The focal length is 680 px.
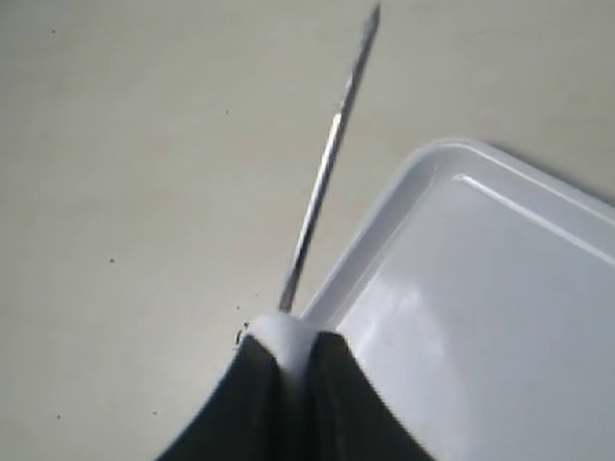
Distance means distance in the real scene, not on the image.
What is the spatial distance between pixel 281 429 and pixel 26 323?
0.46 metres

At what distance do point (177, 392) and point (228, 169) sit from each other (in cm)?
14.1

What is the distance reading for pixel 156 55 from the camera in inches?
20.98

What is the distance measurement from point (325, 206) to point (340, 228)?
0.061ft

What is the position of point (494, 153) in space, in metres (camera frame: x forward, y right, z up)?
(0.326, 0.089, 0.037)

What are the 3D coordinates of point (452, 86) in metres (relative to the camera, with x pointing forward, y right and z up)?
(0.356, 0.076, 0.076)

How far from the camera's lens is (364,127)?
382mm

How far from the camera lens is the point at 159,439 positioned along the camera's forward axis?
0.39 metres

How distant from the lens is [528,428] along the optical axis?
276 mm

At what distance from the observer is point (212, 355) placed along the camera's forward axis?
0.39 m

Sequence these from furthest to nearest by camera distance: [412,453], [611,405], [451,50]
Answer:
[451,50]
[611,405]
[412,453]

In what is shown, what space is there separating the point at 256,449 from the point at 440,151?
0.28 m

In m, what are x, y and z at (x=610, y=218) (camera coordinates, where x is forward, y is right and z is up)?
(0.284, 0.124, 0.005)

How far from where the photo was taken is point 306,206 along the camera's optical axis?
388 millimetres

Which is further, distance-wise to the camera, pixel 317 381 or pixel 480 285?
pixel 480 285

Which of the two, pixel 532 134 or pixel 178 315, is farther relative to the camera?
pixel 178 315

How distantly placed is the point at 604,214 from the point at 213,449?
0.25m

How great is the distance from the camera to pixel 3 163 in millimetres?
621

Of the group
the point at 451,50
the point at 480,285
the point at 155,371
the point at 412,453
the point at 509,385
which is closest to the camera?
the point at 412,453

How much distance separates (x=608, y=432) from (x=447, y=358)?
0.229ft

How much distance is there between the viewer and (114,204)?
0.50 m

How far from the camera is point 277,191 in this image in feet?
1.33
